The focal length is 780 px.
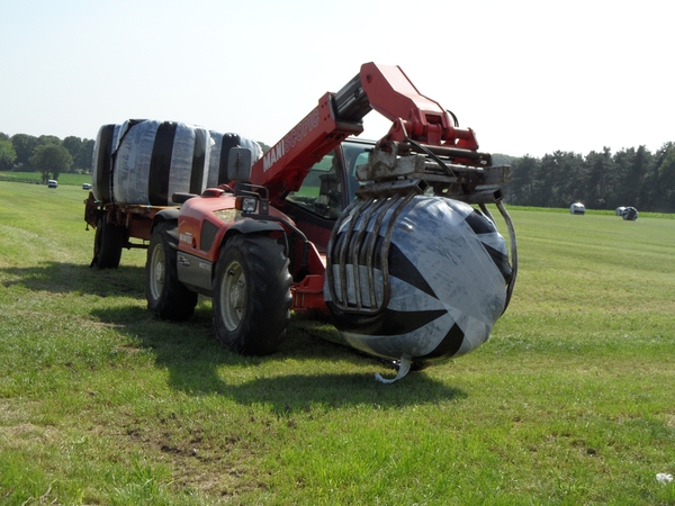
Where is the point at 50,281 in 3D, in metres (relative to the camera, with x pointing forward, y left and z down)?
(12.36, 4.54, 0.45)

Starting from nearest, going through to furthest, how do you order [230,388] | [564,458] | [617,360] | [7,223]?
[564,458]
[230,388]
[617,360]
[7,223]

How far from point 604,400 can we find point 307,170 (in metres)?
4.50

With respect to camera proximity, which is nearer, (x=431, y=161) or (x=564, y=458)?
(x=564, y=458)

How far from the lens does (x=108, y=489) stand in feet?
13.4

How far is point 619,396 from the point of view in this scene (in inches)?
257

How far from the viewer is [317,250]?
8992 mm

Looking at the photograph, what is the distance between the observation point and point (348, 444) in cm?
484

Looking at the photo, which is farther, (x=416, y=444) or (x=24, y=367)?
(x=24, y=367)

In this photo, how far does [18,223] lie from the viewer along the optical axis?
26328 millimetres

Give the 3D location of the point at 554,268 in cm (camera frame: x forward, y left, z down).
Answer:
(2045, -566, 40)

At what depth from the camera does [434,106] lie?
7070 millimetres

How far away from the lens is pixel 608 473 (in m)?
4.62

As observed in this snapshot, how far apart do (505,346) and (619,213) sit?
7174cm

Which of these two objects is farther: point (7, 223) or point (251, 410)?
point (7, 223)

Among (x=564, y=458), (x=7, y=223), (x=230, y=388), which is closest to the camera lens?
(x=564, y=458)

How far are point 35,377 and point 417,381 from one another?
3165mm

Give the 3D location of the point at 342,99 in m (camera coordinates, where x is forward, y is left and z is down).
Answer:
(8.21, -0.05, -1.61)

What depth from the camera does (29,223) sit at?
27.0 meters

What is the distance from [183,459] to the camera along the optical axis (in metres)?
4.65

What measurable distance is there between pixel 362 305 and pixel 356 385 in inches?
26.9

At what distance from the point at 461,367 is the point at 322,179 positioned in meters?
2.93

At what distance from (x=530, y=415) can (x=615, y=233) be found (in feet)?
136
